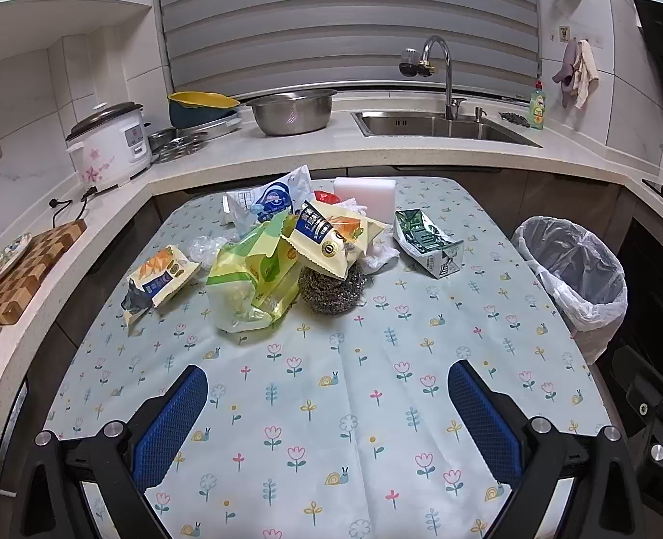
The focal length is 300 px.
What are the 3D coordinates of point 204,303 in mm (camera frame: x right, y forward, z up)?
(-171, 373, -45)

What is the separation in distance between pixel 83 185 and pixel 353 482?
3.108 feet

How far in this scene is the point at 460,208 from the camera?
514mm

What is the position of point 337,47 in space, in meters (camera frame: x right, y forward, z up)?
(0.028, 0.927, 0.873)

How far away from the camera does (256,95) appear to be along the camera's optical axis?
3.396 ft

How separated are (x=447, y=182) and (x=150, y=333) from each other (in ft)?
2.101

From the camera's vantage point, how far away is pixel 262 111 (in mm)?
740

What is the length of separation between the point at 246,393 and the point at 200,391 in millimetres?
184

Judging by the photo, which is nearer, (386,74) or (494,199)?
(494,199)

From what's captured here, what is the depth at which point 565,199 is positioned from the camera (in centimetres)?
69.8

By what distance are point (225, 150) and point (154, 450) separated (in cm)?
81.1

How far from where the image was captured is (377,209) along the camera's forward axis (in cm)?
47.2

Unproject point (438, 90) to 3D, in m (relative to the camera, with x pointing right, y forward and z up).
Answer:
(0.459, 1.044, 0.769)

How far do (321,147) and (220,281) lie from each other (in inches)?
18.56

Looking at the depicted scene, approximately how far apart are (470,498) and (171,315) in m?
0.404

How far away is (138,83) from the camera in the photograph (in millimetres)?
890

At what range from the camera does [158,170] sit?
2.299 ft

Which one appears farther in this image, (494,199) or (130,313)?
(494,199)

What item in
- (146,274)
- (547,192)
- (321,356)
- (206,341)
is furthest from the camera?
(547,192)

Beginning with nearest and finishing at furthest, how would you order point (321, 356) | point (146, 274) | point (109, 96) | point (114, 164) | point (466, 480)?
point (466, 480) → point (321, 356) → point (146, 274) → point (114, 164) → point (109, 96)

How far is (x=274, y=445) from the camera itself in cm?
22.2

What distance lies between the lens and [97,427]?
0.222m

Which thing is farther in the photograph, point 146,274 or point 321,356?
point 146,274
